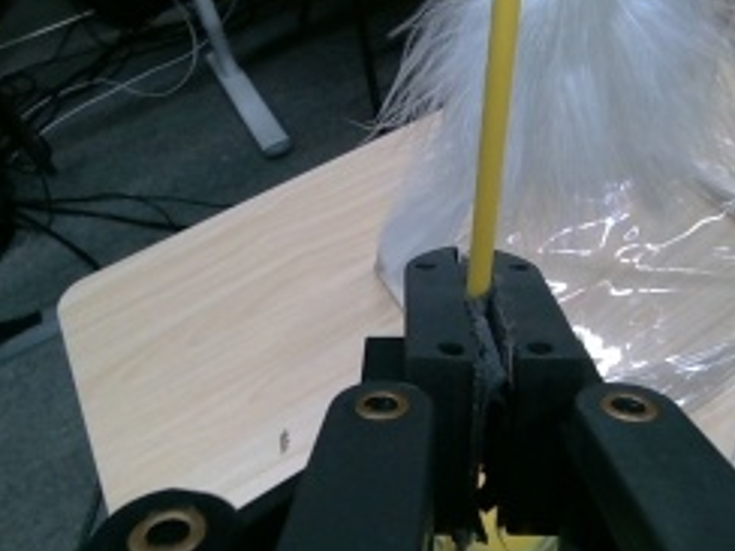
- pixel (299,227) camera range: 21.0 inches
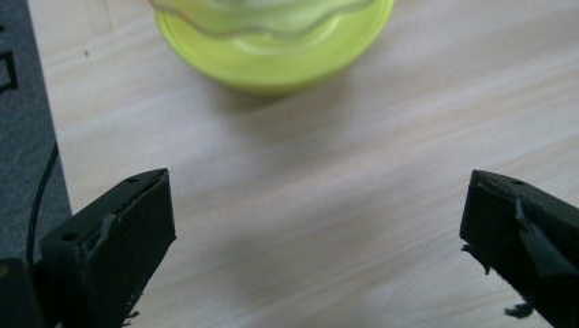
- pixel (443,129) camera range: 5.4 inches
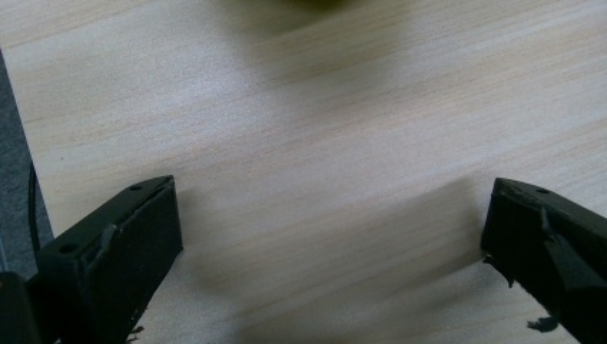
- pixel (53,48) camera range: 4.0 inches
